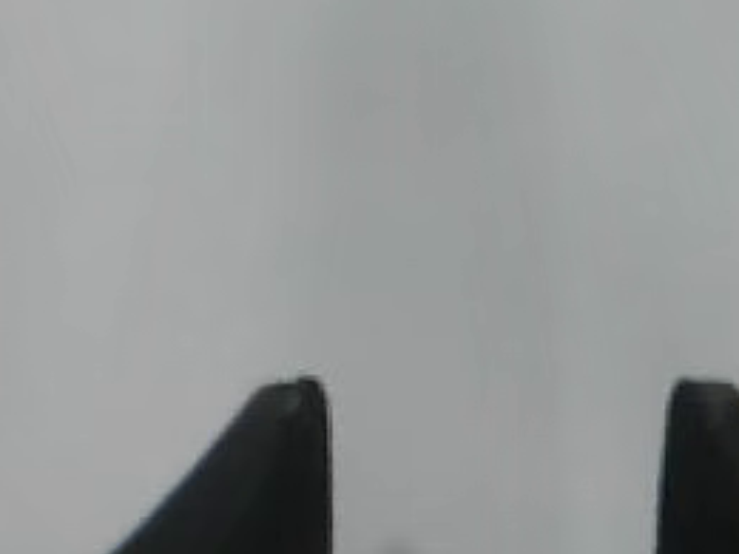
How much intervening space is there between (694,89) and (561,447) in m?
0.111

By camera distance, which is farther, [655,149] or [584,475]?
[655,149]

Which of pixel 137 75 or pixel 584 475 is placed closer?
pixel 584 475

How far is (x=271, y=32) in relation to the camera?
39.4 centimetres

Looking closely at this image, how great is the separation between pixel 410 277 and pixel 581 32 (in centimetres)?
9.3

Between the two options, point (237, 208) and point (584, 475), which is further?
point (237, 208)

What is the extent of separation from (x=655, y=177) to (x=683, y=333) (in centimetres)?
4.7

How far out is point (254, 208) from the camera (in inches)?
14.09

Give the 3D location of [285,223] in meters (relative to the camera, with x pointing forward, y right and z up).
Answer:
(0.355, -0.021, 0.014)

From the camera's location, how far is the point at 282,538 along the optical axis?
99 mm

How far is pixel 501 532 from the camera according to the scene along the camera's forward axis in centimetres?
30.1

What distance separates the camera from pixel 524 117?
1.201ft

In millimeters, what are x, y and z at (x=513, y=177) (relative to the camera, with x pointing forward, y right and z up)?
(355, 37, 25)

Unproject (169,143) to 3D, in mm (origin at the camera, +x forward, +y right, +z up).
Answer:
(374, -53, 36)

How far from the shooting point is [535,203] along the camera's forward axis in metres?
0.349

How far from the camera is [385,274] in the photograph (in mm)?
342

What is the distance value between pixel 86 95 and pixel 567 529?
0.592ft

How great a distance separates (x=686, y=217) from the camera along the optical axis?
342 mm

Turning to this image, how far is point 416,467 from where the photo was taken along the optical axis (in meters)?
0.312

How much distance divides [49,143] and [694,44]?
0.580 ft

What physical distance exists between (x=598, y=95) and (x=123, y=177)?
12.7 cm
